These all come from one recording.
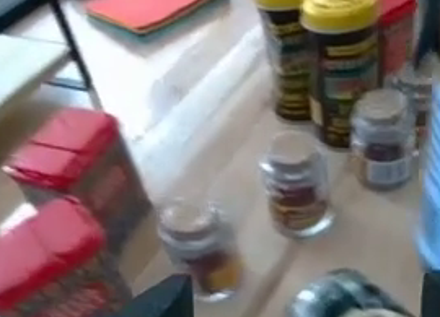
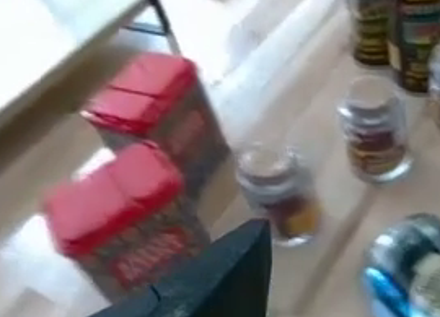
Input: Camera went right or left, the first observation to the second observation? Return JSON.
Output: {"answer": "left"}
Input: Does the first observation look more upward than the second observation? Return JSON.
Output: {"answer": "yes"}
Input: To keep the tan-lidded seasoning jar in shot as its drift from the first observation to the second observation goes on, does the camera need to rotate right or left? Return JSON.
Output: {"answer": "right"}
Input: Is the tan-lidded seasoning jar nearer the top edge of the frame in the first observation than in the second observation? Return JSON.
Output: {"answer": "no"}
